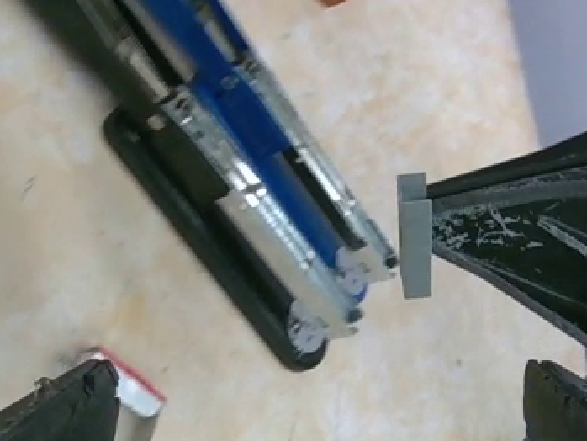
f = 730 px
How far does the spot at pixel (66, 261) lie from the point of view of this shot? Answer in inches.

10.7 inches

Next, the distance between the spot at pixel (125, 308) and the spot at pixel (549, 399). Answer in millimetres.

195 millimetres

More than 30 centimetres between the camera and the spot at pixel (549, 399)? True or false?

False

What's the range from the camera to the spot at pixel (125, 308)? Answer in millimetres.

287 millimetres

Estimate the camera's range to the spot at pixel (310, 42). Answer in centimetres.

43.6 centimetres

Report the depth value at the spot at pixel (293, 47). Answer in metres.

0.420 metres

